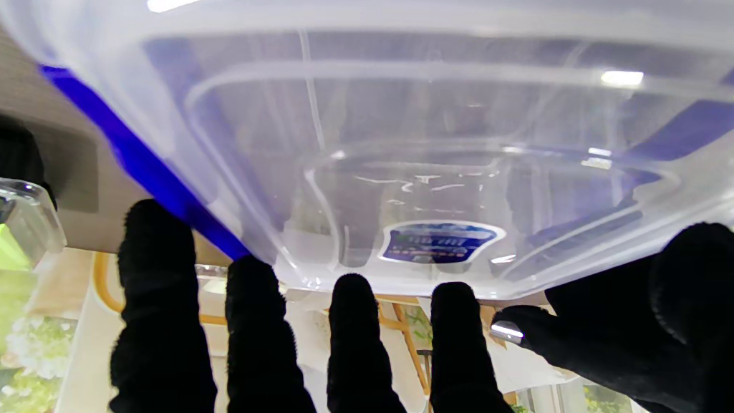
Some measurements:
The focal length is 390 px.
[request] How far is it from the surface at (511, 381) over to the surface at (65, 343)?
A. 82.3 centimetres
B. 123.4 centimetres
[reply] A
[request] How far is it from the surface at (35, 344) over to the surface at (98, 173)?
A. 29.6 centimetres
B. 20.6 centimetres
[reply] A
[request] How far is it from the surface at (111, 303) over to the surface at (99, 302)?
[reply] 1.3 centimetres
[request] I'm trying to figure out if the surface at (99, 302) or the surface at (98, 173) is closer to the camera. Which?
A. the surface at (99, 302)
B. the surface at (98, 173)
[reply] B
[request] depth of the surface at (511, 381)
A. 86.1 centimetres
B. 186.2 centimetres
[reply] A
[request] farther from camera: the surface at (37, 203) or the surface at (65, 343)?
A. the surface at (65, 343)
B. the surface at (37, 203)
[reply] A
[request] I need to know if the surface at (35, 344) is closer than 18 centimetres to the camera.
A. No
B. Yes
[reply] A
